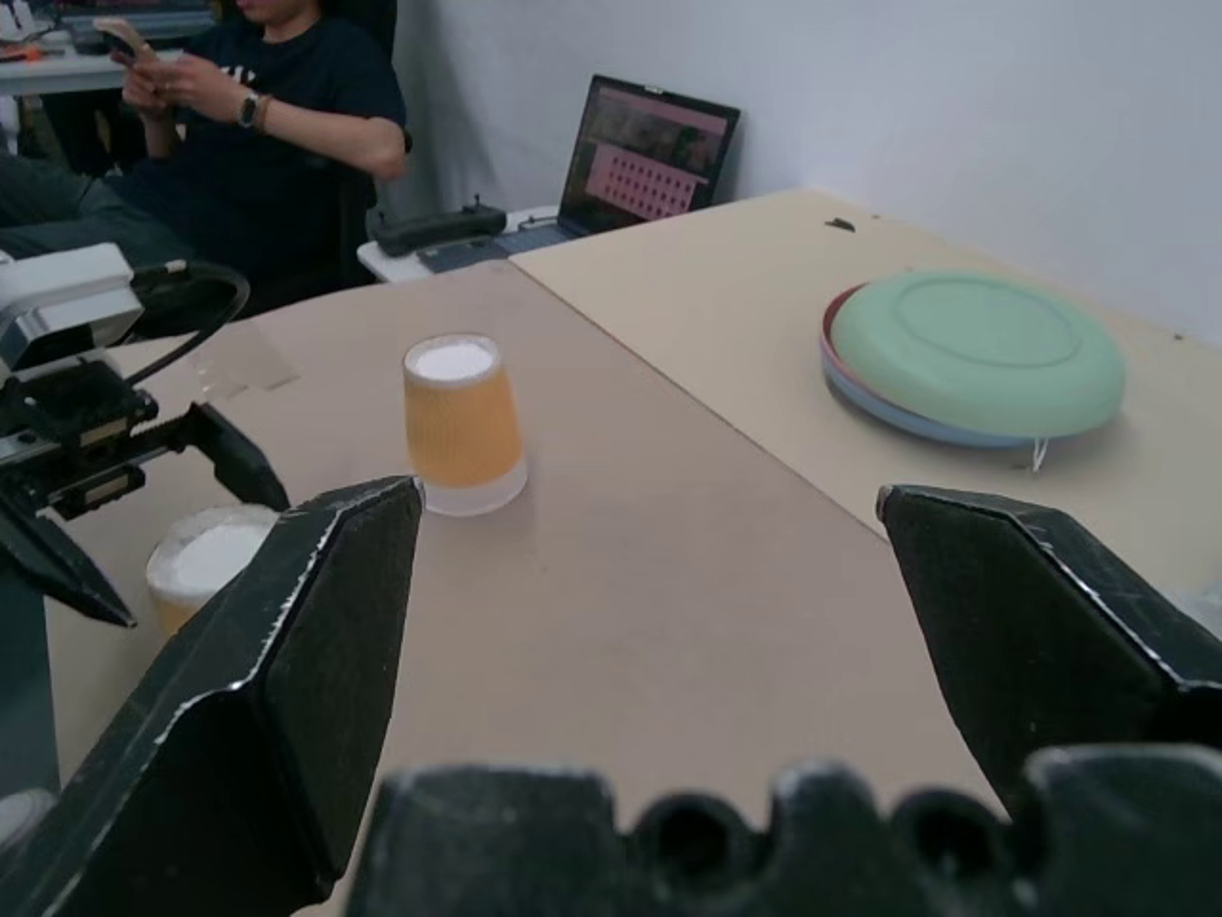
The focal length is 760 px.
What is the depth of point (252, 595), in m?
0.065
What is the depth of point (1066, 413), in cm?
46.7
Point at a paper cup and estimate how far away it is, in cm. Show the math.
Location: (464, 438)
Endpoints: (445, 337), (477, 512)
Span in pixels = sqrt((477 - 445)^2 + (512 - 337)^2) = 178 px
Real span ≈ 10.1 cm
Distance = focal length * real span / span in pixels = 760 * 10.1 / 178 = 43.1 cm
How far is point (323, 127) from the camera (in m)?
1.187
